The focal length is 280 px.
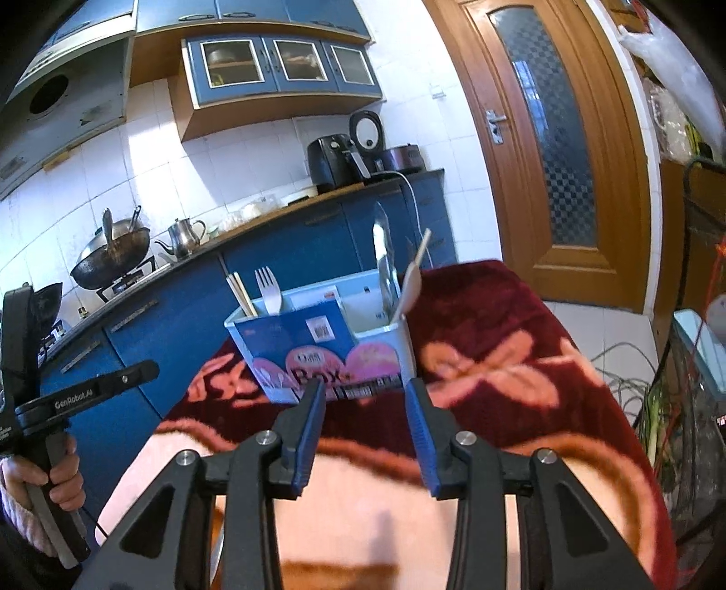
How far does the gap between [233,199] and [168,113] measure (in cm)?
58.4

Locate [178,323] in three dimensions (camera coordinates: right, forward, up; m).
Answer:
(-0.479, 0.603, -0.023)

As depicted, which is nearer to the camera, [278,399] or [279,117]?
[278,399]

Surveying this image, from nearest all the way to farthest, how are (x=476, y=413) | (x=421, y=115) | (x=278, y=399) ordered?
(x=476, y=413) < (x=278, y=399) < (x=421, y=115)

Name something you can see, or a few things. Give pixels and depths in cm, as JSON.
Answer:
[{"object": "box", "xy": [327, 344], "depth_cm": 26.1}, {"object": "wooden door", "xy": [558, 150], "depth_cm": 87.8}]

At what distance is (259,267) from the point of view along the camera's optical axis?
75.6 centimetres

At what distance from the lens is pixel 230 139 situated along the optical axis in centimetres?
103.1

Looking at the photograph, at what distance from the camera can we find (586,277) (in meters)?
1.066

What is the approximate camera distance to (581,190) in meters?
0.903

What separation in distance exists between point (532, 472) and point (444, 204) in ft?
5.214

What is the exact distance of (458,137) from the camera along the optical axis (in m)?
1.184

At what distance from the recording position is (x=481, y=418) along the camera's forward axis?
0.701ft

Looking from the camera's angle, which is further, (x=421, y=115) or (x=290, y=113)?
(x=421, y=115)

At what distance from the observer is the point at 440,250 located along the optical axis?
1449mm

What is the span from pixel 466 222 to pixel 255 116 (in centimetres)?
125.5

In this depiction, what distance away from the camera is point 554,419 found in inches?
7.13

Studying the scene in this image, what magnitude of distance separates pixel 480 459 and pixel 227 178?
4.531ft

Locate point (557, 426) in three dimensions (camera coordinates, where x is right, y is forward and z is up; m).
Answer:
(0.158, 0.173, -0.091)
